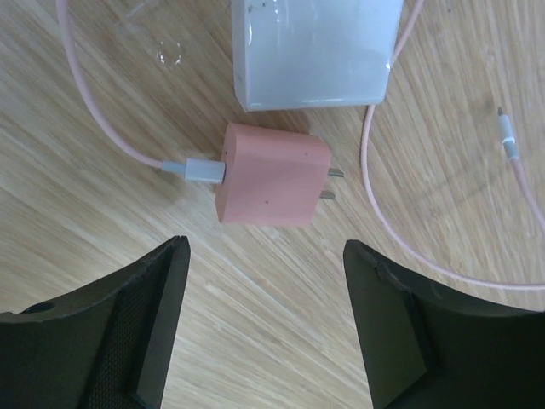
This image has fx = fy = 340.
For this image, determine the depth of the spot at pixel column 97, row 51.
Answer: roughly 122 mm
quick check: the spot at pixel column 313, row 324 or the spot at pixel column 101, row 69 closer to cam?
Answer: the spot at pixel column 101, row 69
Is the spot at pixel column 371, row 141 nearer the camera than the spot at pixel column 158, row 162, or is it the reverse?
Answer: the spot at pixel column 158, row 162
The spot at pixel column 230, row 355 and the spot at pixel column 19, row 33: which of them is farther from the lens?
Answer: the spot at pixel column 230, row 355
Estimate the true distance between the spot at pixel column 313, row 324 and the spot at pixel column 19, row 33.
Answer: roughly 229 mm
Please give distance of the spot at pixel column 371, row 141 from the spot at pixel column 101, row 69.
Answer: roughly 127 mm
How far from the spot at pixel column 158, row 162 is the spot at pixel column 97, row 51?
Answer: roughly 47 mm
